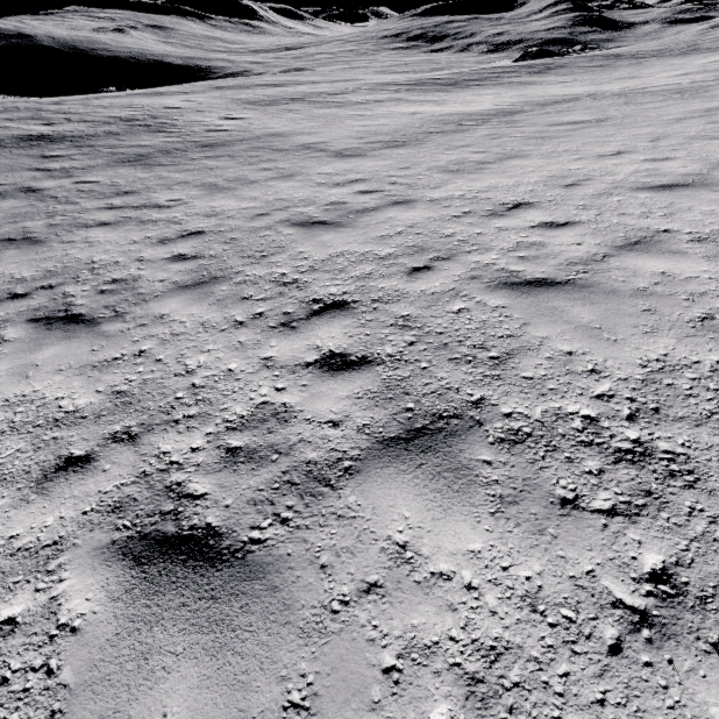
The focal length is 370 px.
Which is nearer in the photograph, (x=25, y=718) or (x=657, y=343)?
(x=25, y=718)

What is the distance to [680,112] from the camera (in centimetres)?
1105

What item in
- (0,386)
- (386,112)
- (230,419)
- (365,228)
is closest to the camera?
(230,419)

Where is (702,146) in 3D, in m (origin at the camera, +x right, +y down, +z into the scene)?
(7.19, -4.48, 7.74)

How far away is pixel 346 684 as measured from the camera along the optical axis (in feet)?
5.58

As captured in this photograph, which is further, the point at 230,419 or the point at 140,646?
the point at 230,419

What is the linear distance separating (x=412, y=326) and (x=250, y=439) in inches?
76.6

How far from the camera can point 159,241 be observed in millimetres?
6810

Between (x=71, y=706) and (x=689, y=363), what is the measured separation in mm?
4476

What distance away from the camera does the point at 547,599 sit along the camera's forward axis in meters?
1.86

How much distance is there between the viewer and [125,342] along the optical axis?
434 centimetres

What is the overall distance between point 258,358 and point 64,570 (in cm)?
213

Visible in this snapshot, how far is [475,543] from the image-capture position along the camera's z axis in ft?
6.93

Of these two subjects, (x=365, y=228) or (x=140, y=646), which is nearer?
(x=140, y=646)

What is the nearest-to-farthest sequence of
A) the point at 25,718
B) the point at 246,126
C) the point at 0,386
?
1. the point at 25,718
2. the point at 0,386
3. the point at 246,126

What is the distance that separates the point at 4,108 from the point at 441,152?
26579 millimetres

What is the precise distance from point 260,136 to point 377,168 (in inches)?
308

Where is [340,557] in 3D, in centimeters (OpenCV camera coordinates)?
(-11, 114, 214)

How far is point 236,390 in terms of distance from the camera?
343cm

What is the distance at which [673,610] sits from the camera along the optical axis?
176 centimetres

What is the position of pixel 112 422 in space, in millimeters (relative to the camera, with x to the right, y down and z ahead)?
(-2164, 555, 3284)

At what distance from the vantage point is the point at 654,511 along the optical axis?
2118 millimetres

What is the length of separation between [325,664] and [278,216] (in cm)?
709
